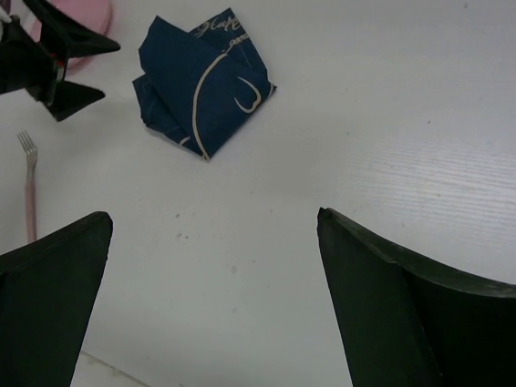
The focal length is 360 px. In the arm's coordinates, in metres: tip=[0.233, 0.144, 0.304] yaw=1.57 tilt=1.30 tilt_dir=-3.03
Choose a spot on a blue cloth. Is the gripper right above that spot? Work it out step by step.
Blue cloth: at (204, 82)
Spot straight below the gripper: (324, 282)
Error right in the picture: about -0.114 m
Error up in the picture: about 0.252 m
Picture right, in the arm's axes = (cos(yaw), sin(yaw)) = (cos(1.57), sin(1.57)) = (0.001, 1.000)
Picture up, in the arm's axes = (-sin(yaw), cos(yaw)) = (-1.000, 0.001)
Move = error right * picture right + error up * picture up = -0.114 * (0.001, 1.000) + 0.252 * (-1.000, 0.001) = (-0.252, -0.114) m
Target = tip + move = (0.233, 0.144) + (-0.252, -0.114) = (-0.019, 0.030) m
Length of the move = sqrt((-0.252)^2 + (-0.114)^2) = 0.277 m
Lined up (within 0.02 m)? 0.277 >= 0.02, so no
